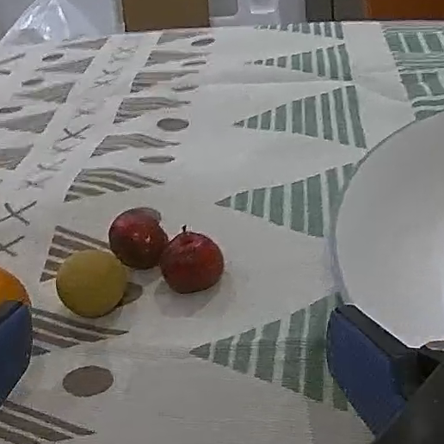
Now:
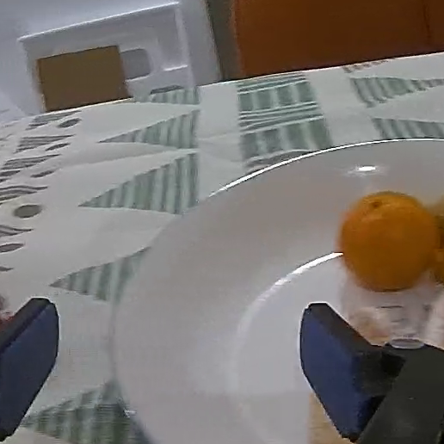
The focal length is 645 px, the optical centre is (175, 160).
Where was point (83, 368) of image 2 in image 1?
[266, 296]
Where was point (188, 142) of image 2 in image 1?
[343, 74]
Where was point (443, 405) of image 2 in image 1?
on the gripper
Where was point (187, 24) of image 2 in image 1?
out of view
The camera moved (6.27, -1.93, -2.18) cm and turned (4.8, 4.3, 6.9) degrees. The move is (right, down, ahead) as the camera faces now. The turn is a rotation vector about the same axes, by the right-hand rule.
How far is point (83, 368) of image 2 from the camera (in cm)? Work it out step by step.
Match in image 1: (266, 296)
Lens distortion: too large to triangulate
Estimated depth: about 26.2 cm
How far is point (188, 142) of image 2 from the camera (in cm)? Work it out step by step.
Match in image 1: (343, 74)
Lens distortion: too large to triangulate
Estimated depth: about 43.3 cm
